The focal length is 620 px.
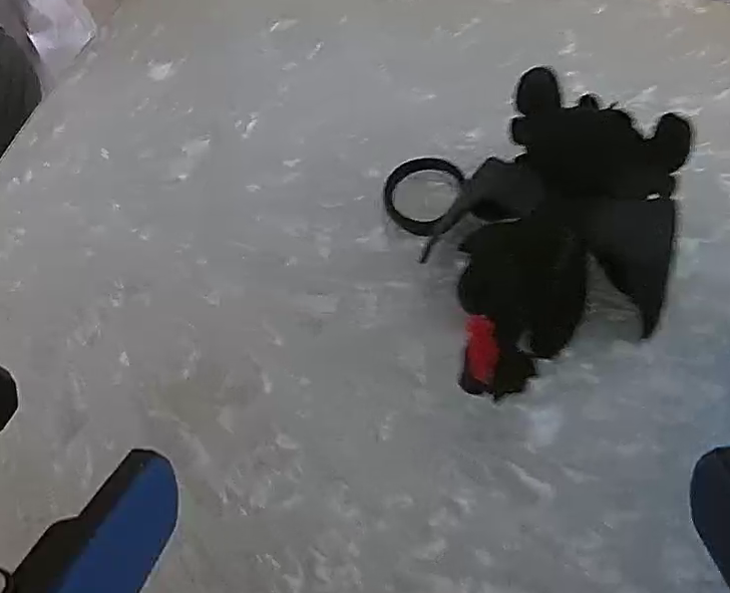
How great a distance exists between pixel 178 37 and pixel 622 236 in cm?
36.0

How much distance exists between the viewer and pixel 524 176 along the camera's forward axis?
0.853ft

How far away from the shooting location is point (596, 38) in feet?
1.152

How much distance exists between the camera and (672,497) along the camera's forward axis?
0.733 feet

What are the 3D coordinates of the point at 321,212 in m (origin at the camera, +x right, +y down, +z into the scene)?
(-0.023, -0.044, 0.324)

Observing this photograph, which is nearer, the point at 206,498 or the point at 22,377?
the point at 206,498

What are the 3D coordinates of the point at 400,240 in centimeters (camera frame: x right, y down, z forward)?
(1.8, -2.8, 30.7)

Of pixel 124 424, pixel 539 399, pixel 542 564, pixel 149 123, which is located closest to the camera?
pixel 542 564

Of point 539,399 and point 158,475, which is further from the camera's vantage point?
point 539,399

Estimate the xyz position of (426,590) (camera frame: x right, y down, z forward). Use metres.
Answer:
(0.022, 0.119, 0.228)

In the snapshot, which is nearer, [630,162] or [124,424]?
[630,162]

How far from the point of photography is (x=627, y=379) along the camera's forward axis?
25.1cm

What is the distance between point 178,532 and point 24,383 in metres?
0.134

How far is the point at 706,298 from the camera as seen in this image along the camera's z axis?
0.852 ft

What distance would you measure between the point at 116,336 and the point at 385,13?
0.899 ft

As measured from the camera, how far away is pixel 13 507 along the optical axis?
27.8 centimetres

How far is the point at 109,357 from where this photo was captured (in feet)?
1.010

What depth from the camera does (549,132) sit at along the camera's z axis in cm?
26.4

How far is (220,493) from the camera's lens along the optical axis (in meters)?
0.264

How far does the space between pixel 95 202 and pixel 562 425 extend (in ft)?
0.993

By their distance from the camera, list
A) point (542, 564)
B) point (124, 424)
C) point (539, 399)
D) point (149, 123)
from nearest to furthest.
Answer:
point (542, 564)
point (539, 399)
point (124, 424)
point (149, 123)

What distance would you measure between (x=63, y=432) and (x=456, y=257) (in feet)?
0.736

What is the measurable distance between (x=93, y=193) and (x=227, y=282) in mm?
131
